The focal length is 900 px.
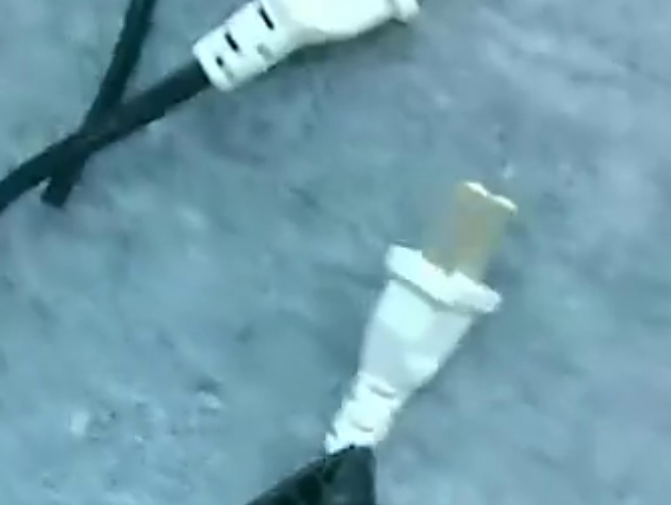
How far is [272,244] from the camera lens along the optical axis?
170mm

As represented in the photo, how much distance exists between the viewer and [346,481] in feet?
0.371

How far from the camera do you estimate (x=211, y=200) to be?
172mm

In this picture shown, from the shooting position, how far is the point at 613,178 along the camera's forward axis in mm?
159

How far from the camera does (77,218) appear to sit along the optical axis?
0.580ft

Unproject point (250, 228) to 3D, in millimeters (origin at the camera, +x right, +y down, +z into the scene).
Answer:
(-16, -4, 171)

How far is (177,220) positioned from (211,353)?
0.083ft

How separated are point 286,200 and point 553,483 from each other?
71 mm

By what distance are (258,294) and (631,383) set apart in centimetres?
7.0

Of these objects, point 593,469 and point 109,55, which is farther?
point 109,55

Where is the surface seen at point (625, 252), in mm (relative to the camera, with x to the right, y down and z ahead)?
(52, 0, 157)

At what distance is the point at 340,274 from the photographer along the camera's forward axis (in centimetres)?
16.7

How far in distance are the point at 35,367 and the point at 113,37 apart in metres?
0.063

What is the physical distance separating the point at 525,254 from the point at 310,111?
0.047 m

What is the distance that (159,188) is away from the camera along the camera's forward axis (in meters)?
0.174

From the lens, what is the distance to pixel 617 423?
0.156m

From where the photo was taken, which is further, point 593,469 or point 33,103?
point 33,103

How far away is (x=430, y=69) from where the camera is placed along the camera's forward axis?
16.6cm

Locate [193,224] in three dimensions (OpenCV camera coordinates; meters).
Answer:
(-0.026, -0.005, 0.173)
